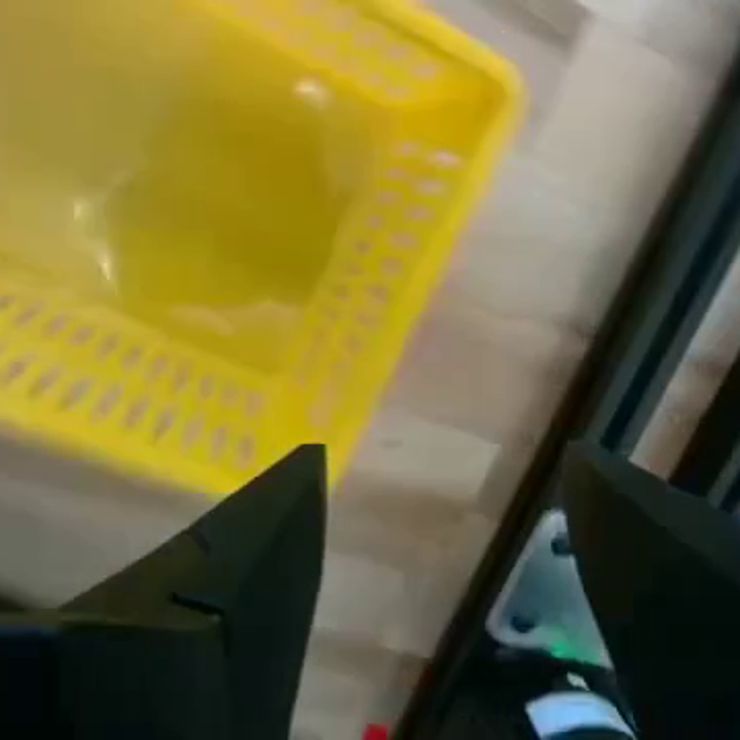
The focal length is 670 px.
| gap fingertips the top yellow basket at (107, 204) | 14 cm |
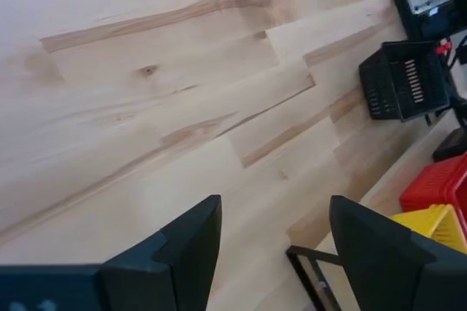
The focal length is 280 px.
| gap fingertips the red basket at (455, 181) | 30 cm |
